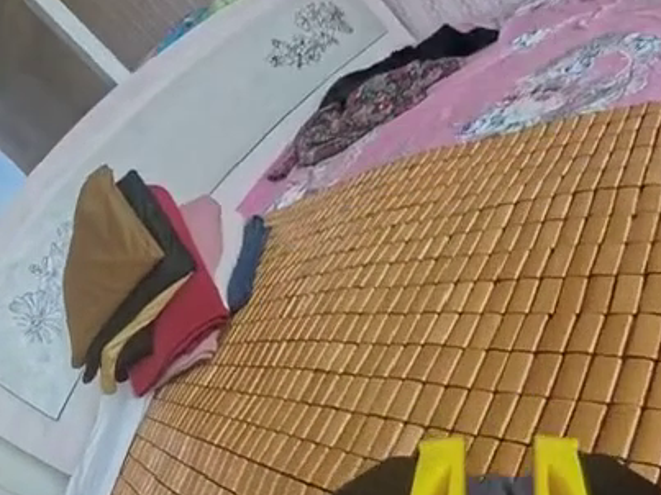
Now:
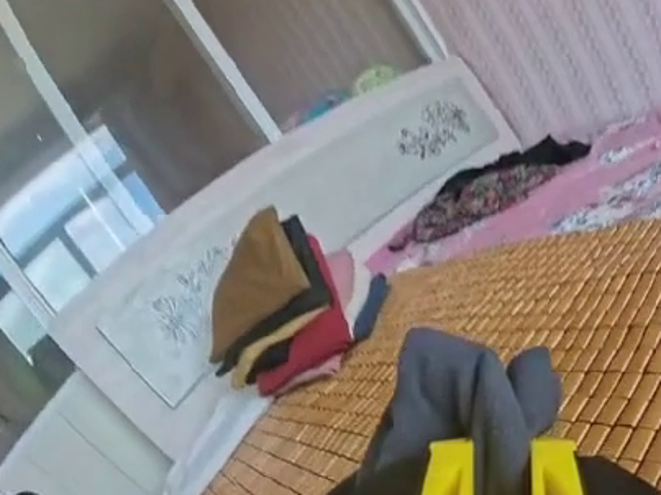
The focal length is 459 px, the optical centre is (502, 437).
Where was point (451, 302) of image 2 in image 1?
[341, 245]
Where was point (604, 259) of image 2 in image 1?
[536, 170]
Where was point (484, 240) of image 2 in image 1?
[378, 154]
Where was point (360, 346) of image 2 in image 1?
[237, 317]
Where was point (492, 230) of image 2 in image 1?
[387, 141]
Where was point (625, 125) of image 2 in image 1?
[537, 5]
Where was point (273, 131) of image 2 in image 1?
[120, 73]
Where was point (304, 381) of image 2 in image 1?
[180, 370]
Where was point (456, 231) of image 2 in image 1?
[345, 148]
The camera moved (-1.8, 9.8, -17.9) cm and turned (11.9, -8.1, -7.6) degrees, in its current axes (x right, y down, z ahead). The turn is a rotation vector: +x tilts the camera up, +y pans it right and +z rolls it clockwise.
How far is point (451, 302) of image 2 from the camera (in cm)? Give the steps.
Match in image 1: (341, 245)
Lens distortion: too large to triangulate
Depth by eye ~ 93.0 cm
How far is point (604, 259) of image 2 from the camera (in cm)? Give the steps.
Match in image 1: (536, 170)
Lens distortion: too large to triangulate
Depth by eye ~ 75.2 cm
